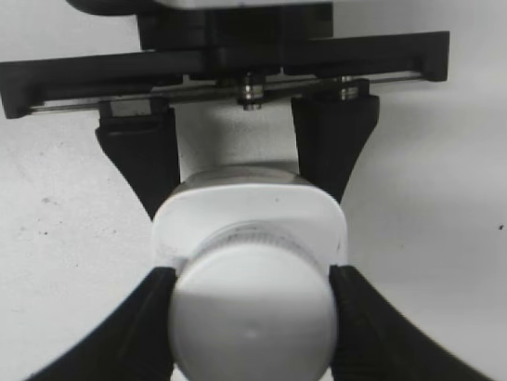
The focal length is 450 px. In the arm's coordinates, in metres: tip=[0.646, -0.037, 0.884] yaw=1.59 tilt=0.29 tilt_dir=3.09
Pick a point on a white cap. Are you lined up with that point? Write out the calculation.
White cap: pixel (252, 334)
Where the gripper would land: (253, 301)
Offset right in the picture ~ -0.001 m
Offset up in the picture ~ 0.002 m
Picture right, in the arm's axes = (cos(yaw), sin(yaw)) = (cos(1.59), sin(1.59)) = (-0.019, 1.000)
Picture up, in the arm's axes = (-sin(yaw), cos(yaw)) = (-1.000, -0.019)
Move = offset right * picture right + offset up * picture up = -0.001 * (-0.019, 1.000) + 0.002 * (-1.000, -0.019) = (-0.002, -0.001) m
Target = tip + move = (0.646, -0.037) + (-0.002, -0.001) = (0.644, -0.038) m
Length of the move = sqrt((-0.002)**2 + (-0.001)**2) = 0.002 m
Lined up (within 0.02 m)? 0.002 < 0.02, so yes
